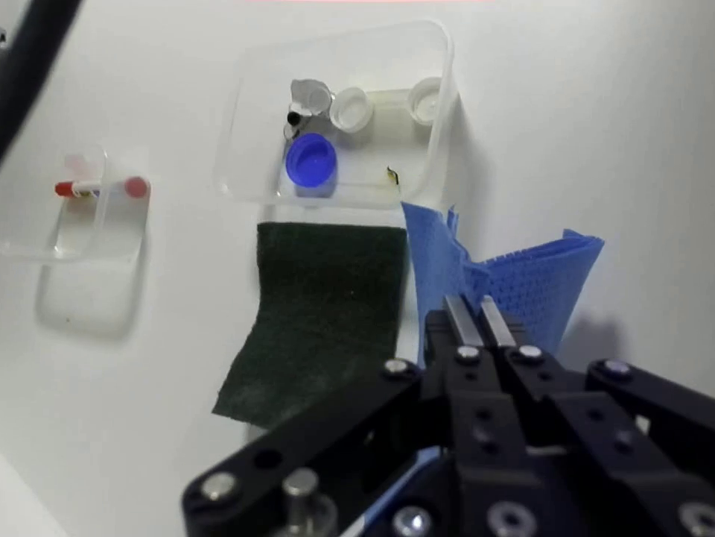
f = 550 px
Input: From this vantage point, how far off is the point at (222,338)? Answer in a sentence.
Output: From the viewpoint of this photo, the point at (222,338) is 436 millimetres away.
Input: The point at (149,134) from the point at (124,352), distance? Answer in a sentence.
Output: The distance separating the point at (149,134) and the point at (124,352) is roughly 202 millimetres.
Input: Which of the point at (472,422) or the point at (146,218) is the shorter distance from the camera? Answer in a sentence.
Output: Of the point at (146,218) and the point at (472,422), the one nearer the lens is the point at (472,422).
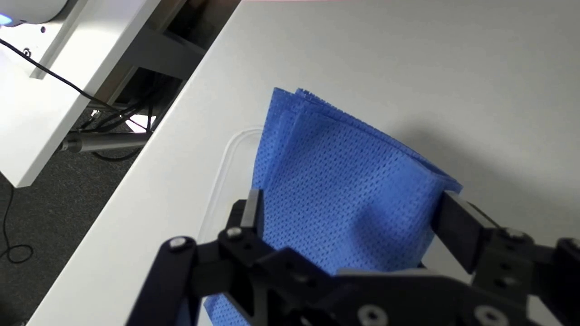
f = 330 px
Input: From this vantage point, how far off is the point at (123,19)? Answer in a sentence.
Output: From the viewpoint of this photo, the point at (123,19) is 464 millimetres away.
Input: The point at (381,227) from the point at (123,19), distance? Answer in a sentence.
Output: The distance separating the point at (381,227) and the point at (123,19) is roughly 469 millimetres.
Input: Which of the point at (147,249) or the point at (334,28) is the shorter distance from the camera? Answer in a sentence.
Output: Of the point at (334,28) and the point at (147,249), the one nearer the lens is the point at (334,28).
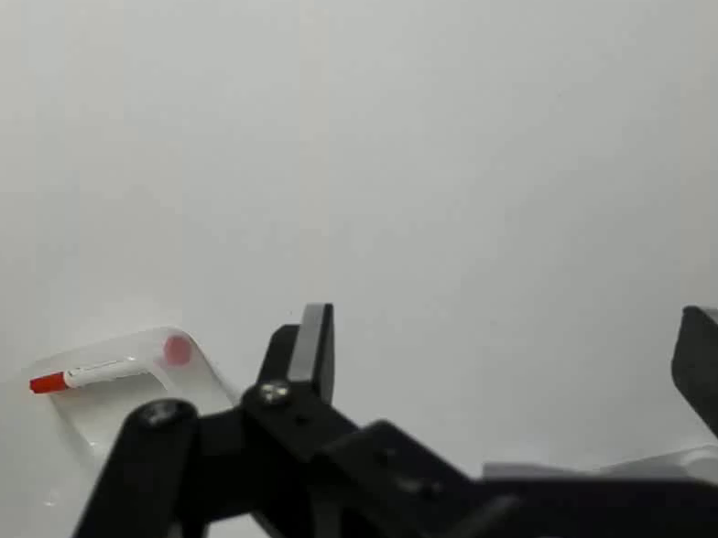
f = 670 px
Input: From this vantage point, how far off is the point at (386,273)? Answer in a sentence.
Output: From the viewpoint of this photo, the point at (386,273) is 388 millimetres away.
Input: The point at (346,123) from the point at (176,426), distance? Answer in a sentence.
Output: The distance separating the point at (346,123) and the point at (176,426) is roughly 262 millimetres.
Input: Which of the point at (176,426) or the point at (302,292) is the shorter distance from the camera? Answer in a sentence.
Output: Of the point at (302,292) and the point at (176,426), the one nearer the lens is the point at (176,426).
